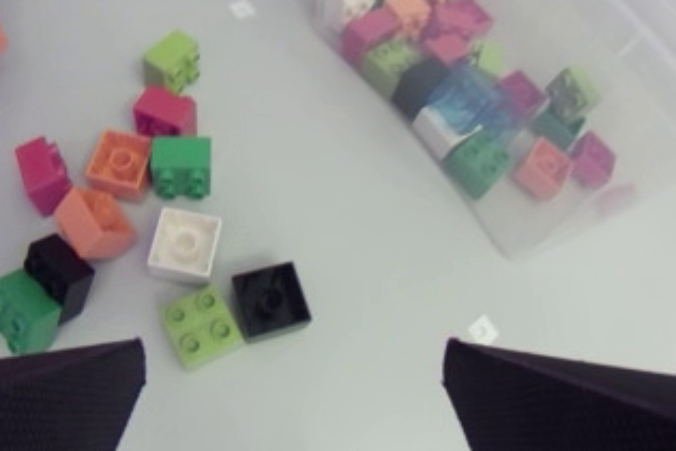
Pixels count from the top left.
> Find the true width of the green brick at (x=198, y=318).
Around 0.031 meters
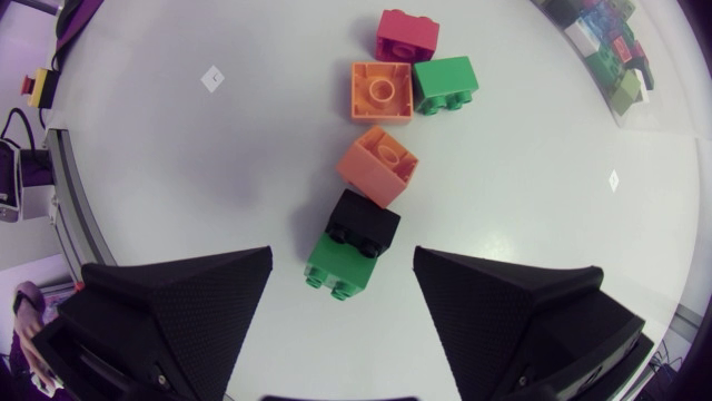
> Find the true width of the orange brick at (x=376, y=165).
Around 0.031 meters
